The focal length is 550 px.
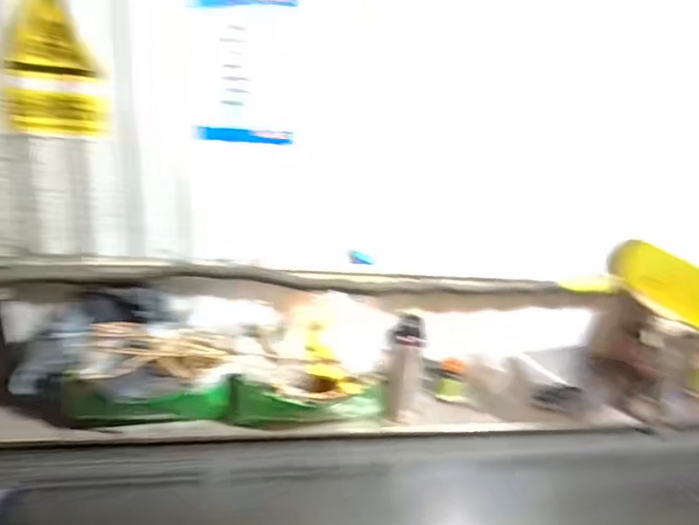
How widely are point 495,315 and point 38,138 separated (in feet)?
3.420

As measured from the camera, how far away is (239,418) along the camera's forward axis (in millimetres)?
1123

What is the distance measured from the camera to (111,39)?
980 millimetres

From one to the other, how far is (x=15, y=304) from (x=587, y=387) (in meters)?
1.245

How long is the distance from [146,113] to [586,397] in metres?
1.119

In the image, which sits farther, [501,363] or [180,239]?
[501,363]

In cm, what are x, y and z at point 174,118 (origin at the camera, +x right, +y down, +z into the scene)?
(-33.3, -27.6, 104.8)

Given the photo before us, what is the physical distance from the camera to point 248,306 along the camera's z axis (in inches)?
48.35

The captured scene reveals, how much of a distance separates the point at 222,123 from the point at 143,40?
7.68 inches

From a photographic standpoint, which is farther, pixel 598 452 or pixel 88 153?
pixel 598 452

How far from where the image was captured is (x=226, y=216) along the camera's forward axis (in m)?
1.149

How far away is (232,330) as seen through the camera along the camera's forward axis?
1210 mm

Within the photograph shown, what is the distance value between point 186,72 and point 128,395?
61.3 cm

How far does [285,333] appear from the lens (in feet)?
3.879

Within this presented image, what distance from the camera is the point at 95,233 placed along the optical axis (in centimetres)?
109.9

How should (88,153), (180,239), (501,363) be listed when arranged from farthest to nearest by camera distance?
(501,363) > (180,239) > (88,153)

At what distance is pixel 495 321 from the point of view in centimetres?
133.4

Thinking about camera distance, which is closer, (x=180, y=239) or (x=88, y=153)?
(x=88, y=153)

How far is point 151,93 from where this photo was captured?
102.7cm

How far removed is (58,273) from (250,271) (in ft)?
1.246

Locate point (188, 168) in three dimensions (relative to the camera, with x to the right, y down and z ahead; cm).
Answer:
(-31.9, -18.6, 108.8)

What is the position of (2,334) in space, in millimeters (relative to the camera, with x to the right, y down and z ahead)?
(-706, 146, 1115)

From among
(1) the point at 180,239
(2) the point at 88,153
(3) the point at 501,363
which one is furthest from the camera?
(3) the point at 501,363
